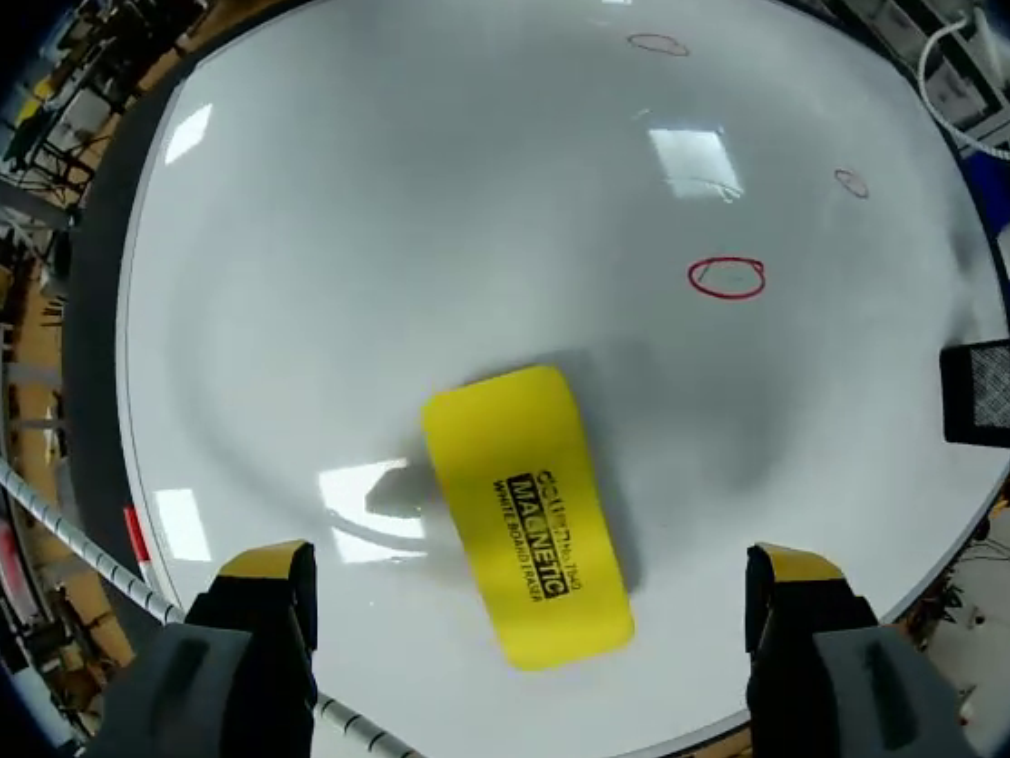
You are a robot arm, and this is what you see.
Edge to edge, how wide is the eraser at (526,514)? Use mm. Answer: It's about 46mm across.
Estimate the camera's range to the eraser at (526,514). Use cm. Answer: Roughly 11.6cm from the viewpoint.
